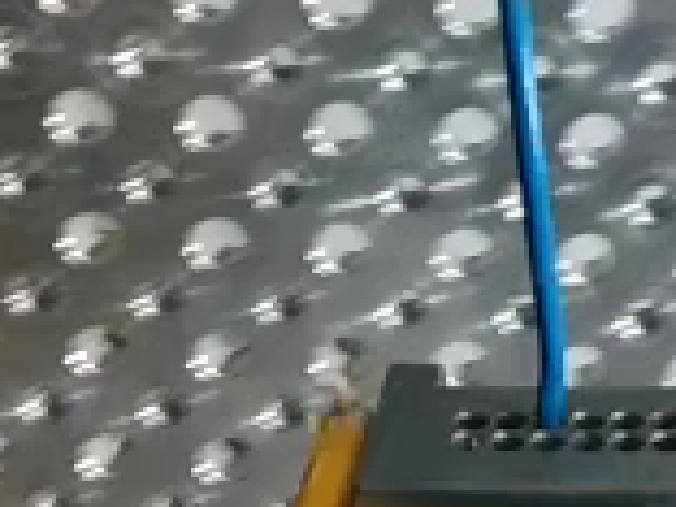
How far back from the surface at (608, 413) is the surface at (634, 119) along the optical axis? 80 millimetres
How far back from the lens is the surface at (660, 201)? 203 millimetres
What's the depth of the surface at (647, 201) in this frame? 203 millimetres
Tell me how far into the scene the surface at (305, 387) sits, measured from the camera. 225 millimetres
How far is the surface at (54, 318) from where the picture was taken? 227 millimetres
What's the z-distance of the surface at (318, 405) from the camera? 226 millimetres
